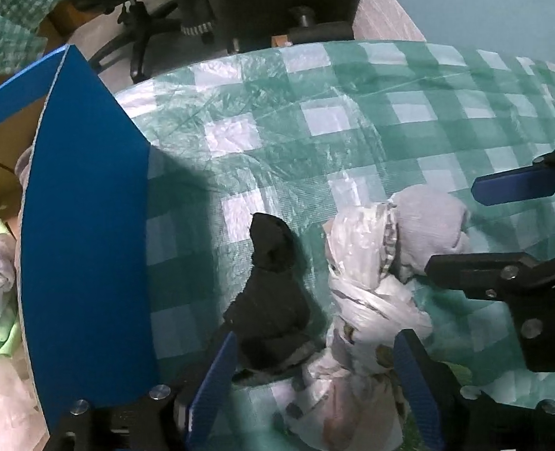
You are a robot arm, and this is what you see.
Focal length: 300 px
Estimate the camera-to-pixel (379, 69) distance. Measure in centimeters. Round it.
20
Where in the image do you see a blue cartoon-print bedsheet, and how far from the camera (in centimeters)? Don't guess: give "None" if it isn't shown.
None
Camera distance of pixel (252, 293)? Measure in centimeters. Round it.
14
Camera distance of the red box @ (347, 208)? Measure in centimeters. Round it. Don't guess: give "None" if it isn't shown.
None
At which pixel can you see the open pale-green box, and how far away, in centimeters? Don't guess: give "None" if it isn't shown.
None
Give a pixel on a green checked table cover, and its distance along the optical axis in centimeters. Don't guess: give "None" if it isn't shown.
(315, 122), 19 cm
